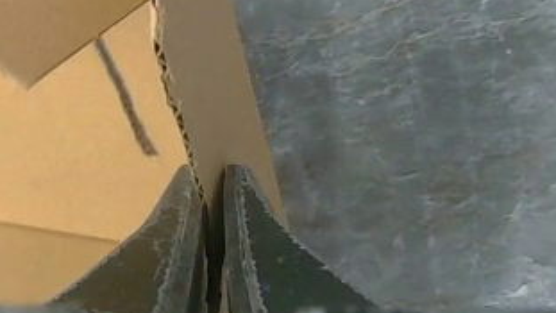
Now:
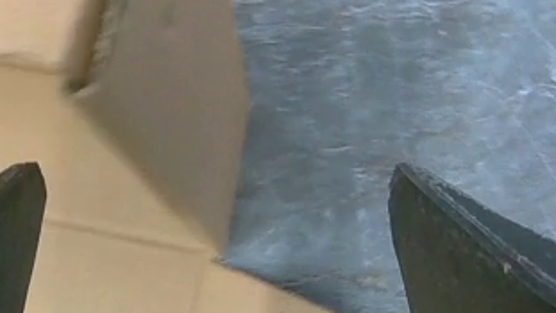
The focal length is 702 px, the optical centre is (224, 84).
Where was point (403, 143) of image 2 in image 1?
[471, 168]
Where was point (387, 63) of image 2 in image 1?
[452, 87]
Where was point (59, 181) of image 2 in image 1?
hidden
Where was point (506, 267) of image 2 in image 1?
on the gripper
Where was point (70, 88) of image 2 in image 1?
moved
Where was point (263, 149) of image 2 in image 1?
[333, 180]
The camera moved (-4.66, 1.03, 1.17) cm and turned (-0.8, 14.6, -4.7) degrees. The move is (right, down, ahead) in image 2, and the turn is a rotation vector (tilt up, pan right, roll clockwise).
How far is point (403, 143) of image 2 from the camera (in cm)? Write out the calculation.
Match in image 1: (471, 168)
Lens distortion: small
Without the rotation = (471, 168) rotated by (0.8, -14.6, 4.7) degrees = (276, 166)
Parallax in x = 276 - 403 = -127 px
Pixels from centre = 276 - 224 = 52 px
Depth = (focal length * move right - pixels from centre * move ahead) / parallax = (702 * (-4.66) - 52 * 1.17) / (-127) = (-3271.32 - 60.84) / (-127) = -3332.16 / (-127) = 26.2 cm
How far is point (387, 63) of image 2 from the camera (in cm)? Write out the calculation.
Match in image 1: (452, 87)
Lens distortion: small
Without the rotation = (452, 87) rotated by (0.8, -14.6, 4.7) degrees = (265, 88)
Parallax in x = 265 - 387 = -122 px
Pixels from centre = 265 - 224 = 41 px
Depth = (focal length * move right - pixels from centre * move ahead) / parallax = (702 * (-4.66) - 41 * 1.17) / (-122) = (-3271.32 - 47.97) / (-122) = -3319.29 / (-122) = 27.2 cm
